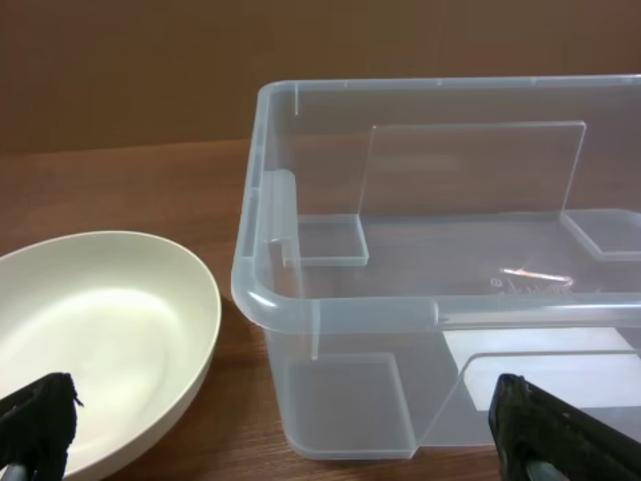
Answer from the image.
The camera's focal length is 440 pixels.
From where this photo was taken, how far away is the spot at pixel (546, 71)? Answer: 62 centimeters.
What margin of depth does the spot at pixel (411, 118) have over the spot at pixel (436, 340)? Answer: 21 centimeters.
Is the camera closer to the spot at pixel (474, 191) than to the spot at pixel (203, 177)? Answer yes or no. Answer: Yes.
